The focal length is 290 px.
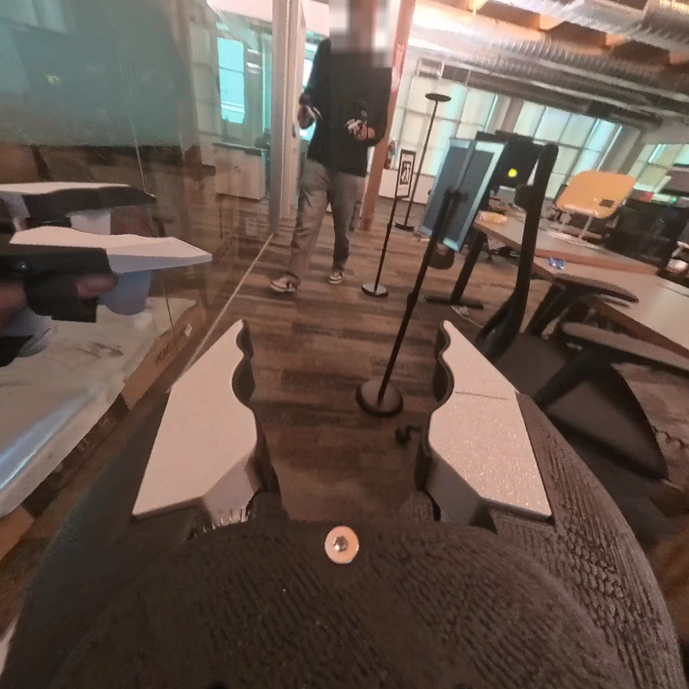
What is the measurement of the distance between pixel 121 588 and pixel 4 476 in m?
1.043

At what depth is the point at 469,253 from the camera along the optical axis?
8.167 feet

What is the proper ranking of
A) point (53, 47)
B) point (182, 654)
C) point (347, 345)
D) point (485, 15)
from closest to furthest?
point (182, 654) < point (53, 47) < point (347, 345) < point (485, 15)

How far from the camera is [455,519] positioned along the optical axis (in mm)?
68

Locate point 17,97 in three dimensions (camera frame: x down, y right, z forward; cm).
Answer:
(-48.3, -63.7, 56.4)

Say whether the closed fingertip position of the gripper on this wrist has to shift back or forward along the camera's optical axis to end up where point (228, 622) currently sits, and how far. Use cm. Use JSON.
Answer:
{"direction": "back", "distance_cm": 11.1}

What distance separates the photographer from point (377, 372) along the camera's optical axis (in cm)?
169.0

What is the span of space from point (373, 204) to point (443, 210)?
153.22 inches

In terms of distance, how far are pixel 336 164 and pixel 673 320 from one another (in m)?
1.824

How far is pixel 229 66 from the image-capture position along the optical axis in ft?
5.628

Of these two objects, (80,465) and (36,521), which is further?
(80,465)

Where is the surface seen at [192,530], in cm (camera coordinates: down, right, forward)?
(3.7, -3.0, 5.7)

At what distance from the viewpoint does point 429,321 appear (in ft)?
7.727

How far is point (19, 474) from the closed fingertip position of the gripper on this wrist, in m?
0.996

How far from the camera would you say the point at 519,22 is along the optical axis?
486.4cm

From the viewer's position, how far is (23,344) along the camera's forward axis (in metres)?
0.193

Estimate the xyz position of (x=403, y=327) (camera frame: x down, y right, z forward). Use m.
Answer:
(-0.075, 0.257, 1.250)

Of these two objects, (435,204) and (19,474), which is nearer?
(19,474)

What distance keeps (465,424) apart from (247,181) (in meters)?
3.070

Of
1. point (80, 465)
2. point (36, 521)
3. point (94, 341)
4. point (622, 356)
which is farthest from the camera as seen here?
point (94, 341)

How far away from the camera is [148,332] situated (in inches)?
50.35

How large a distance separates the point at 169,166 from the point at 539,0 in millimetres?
4333

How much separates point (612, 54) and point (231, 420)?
829.7cm

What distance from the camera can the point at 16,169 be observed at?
60.5cm

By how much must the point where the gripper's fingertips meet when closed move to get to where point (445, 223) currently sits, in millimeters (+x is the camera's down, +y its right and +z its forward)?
(-416, 357, 869)

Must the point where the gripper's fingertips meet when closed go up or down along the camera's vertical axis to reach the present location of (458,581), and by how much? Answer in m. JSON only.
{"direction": "down", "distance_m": 0.051}

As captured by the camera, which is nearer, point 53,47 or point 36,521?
point 53,47
